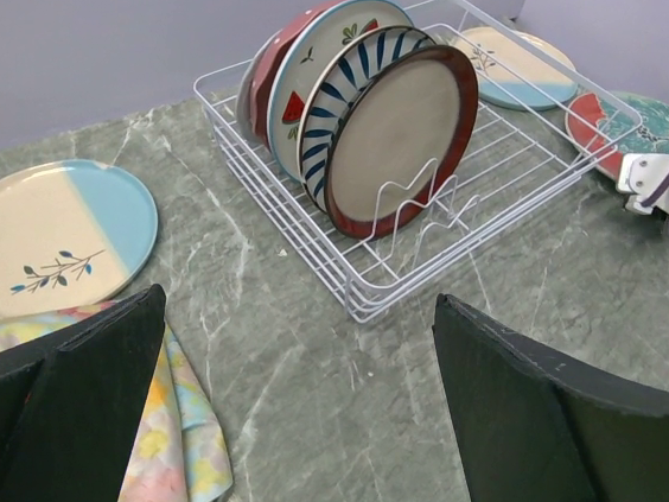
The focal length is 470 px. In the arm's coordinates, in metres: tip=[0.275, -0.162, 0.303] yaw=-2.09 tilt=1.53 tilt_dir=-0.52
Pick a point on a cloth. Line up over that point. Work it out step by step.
Cloth: pixel (183, 434)
Spot straight below the gripper: (280, 480)
Gap right in the image ~ -0.080 m
Gap up in the image ~ 0.027 m
Image right, in the arm's axes = (cos(yaw), sin(yaw)) = (cos(-2.09), sin(-2.09)) = (-0.496, -0.868)
Image up, in the arm's axes = (-sin(yaw), cos(yaw)) = (0.868, -0.496)
Move = gap right * image right + gap up * image up = -0.080 * (-0.496, -0.868) + 0.027 * (0.868, -0.496) = (0.063, 0.056) m
New position = tip + move = (0.275, -0.162) + (0.063, 0.056) = (0.338, -0.106) m
Distance to move = sqrt(0.063**2 + 0.056**2) = 0.084 m
Lined up before moving (within 0.02 m)? 0.084 >= 0.02, so no
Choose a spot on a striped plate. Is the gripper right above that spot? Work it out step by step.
Striped plate: pixel (337, 94)
Spot straight below the gripper: (280, 480)
Gap right in the image ~ 0.031 m
Gap up in the image ~ 0.296 m
Image right, in the arm's axes = (cos(yaw), sin(yaw)) = (cos(-2.09), sin(-2.09)) = (-0.496, -0.868)
Image up, in the arm's axes = (-sin(yaw), cos(yaw)) = (0.868, -0.496)
Move = gap right * image right + gap up * image up = 0.031 * (-0.496, -0.868) + 0.296 * (0.868, -0.496) = (0.242, -0.174) m
New position = tip + move = (0.275, -0.162) + (0.242, -0.174) = (0.517, -0.336) m
Distance to move = sqrt(0.242**2 + (-0.174)**2) = 0.298 m
Lined up (within 0.02 m)? 0.298 >= 0.02, so no
